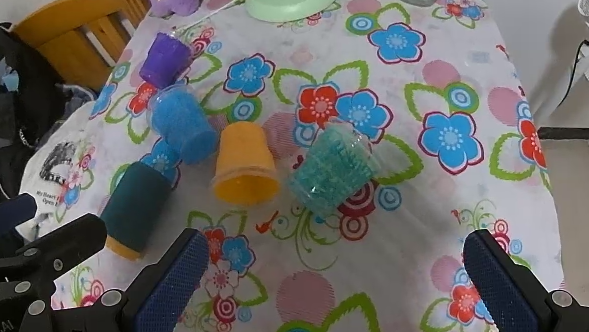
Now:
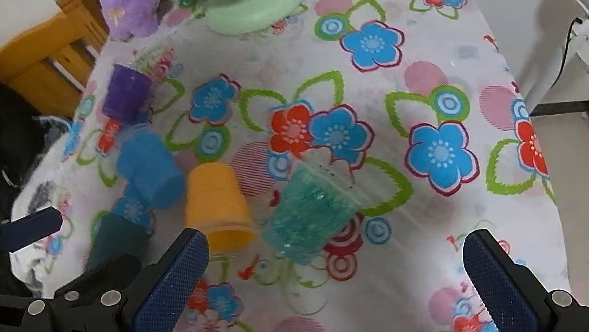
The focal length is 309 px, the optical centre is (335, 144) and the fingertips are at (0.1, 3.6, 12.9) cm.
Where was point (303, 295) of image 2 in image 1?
[314, 251]
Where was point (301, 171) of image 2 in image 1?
[327, 132]
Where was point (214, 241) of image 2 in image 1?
[237, 192]
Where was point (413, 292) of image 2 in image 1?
[417, 257]
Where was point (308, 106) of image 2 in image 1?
[335, 88]
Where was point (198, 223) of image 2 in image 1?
[227, 169]
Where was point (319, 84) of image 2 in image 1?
[346, 70]
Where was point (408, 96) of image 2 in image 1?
[424, 88]
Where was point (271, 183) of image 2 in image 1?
[295, 148]
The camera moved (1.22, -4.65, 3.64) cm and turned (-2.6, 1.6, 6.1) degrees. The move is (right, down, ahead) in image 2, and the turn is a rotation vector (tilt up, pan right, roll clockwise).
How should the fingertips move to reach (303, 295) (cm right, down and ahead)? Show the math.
Match in image 1: (314, 251)
Lens distortion: too large to triangulate
Estimated depth ≈ 26.7 cm
Right of the camera ≈ -3.0 cm
Down from the camera ≈ 14.3 cm
From the fingertips = (right, down, depth) - fingertips = (-3.0, 14.3, 26.7) - (0.1, 3.6, 12.9) = (-3.1, 10.7, 13.8) cm
Would closing now pinch that exact spot? no
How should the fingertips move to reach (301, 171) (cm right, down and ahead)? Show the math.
Match in image 1: (327, 132)
Lens distortion: small
Without the rotation = (327, 132) rotated by (2.6, -1.6, -6.1) degrees = (316, 119)
Shift in y = 119 - 171 = -52 px
Pixels from centre = 119 - 144 = -25 px
Depth = (focal length * move down - pixels from centre * move ahead) / shift = (309 * (-4.65) - (-25) * 3.64) / (-52) = (-1436.85 - (-91)) / (-52) = -1345.85 / (-52) = 25.9 cm
Right of the camera = (x - centre x) * depth / focal length = (301 - 335) * 25.9 / 309 = -2.8 cm
Down from the camera = (y - centre y) * depth / focal length = (171 - 144) * 25.9 / 309 = 2.3 cm
From the fingertips = (right, down, depth) - fingertips = (-2.8, 2.3, 25.9) - (0.1, 3.6, 12.9) = (-2.9, -1.3, 13.0) cm
Would closing now pinch that exact spot? no
